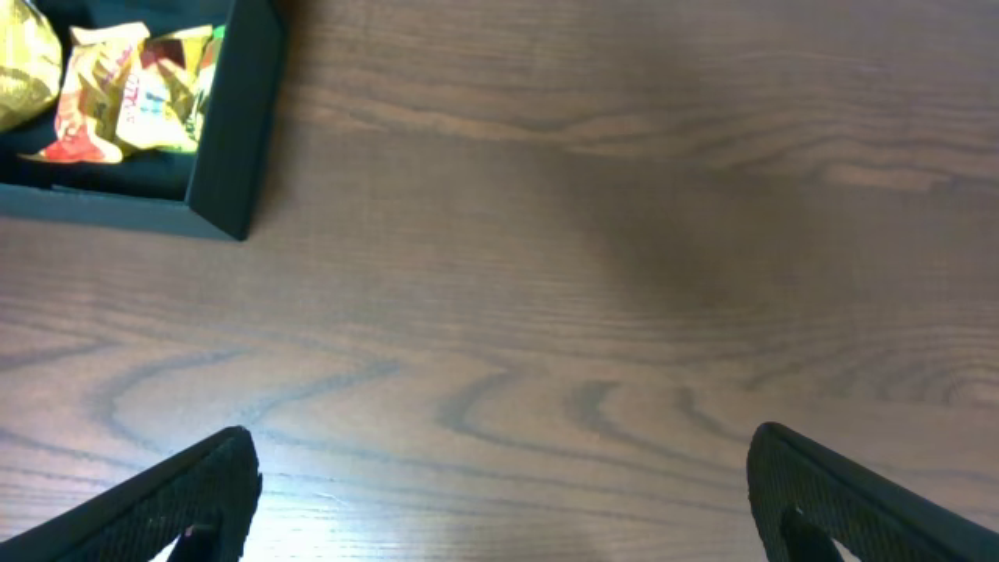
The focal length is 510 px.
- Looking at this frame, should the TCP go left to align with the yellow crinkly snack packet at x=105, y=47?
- yes
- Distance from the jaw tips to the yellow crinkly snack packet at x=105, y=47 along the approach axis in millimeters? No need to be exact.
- about 308 millimeters
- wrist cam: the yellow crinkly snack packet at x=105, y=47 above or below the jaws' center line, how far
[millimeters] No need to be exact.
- up 73 millimeters
